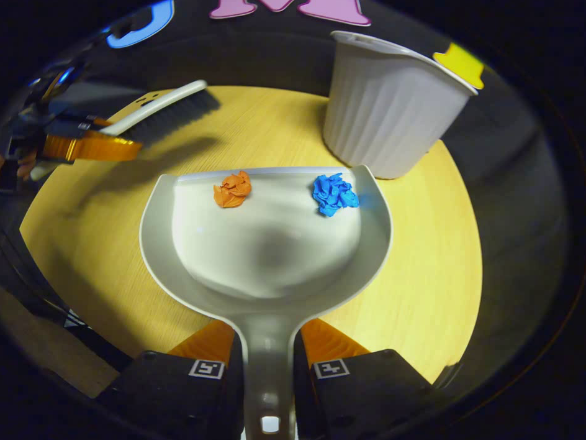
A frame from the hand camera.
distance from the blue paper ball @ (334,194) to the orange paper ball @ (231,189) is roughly 9.8 cm
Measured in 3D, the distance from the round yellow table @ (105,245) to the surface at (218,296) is 19.2 cm.
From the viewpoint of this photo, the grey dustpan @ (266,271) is 16.4 cm away.
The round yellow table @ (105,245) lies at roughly 17.2 cm from the camera.
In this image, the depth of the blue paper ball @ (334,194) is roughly 18.5 cm.
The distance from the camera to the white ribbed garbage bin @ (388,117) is 16.2 cm.
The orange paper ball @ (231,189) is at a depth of 18.1 cm.
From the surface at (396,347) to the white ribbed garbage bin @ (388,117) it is 27.8 cm.
